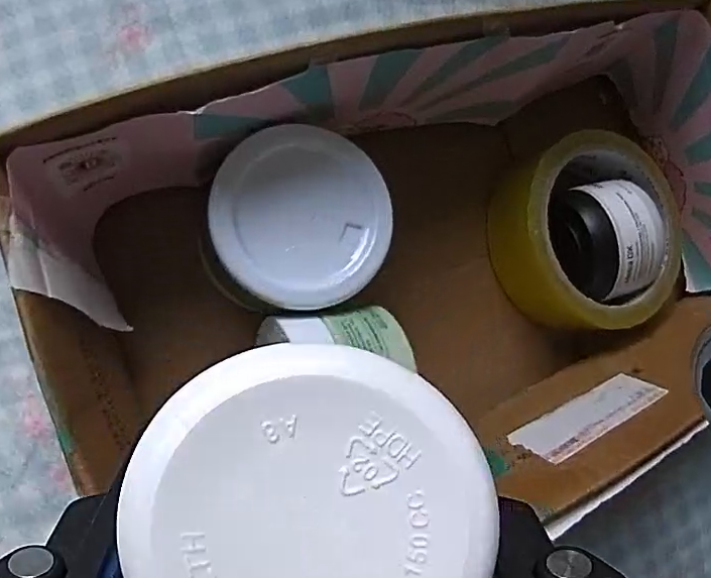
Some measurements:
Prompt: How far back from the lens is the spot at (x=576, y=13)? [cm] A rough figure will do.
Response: 21 cm from the camera.

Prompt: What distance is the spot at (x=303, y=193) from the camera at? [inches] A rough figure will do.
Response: The spot at (x=303, y=193) sits about 9 in away.

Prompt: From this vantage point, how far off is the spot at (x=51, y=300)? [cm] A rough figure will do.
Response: Close to 17 cm.

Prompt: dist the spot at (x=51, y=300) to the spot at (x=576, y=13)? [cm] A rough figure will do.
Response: The distance is about 21 cm.

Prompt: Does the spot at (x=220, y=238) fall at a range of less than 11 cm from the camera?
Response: no

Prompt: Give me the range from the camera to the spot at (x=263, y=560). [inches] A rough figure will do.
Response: Its depth is about 3 in.

